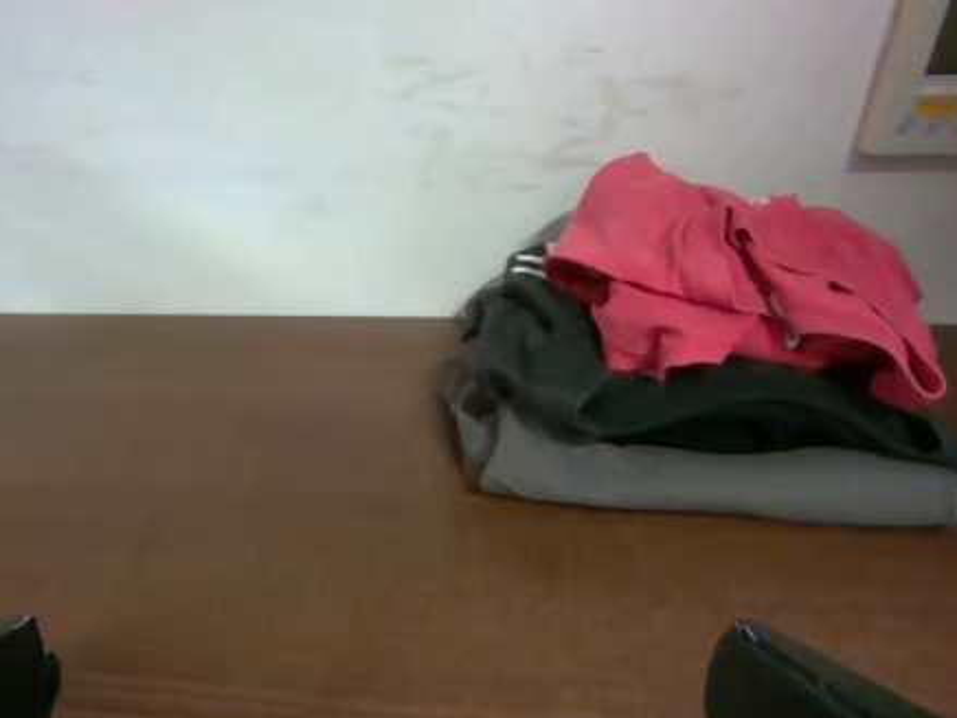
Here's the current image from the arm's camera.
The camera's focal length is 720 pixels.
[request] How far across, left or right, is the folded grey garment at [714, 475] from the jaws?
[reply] To be in line with the folded grey garment at [714, 475], the fingertips should slide 0.177 m right.
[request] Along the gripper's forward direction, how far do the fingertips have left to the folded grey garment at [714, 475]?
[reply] Looking down the gripper's axis, the fingertips are behind the folded grey garment at [714, 475] by 0.254 m.
